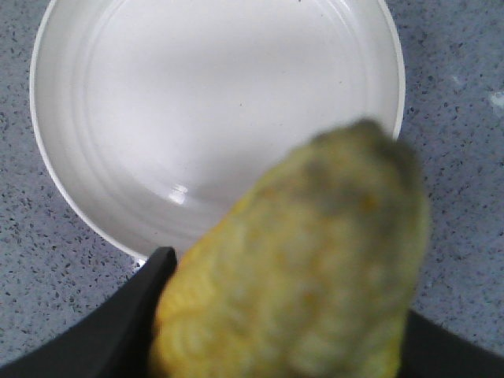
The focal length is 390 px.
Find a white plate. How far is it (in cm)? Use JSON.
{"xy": [167, 101], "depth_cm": 22.2}
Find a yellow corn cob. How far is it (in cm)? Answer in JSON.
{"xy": [296, 287], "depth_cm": 7.0}
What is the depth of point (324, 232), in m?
0.062
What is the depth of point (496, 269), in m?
0.224
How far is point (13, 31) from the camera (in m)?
0.230
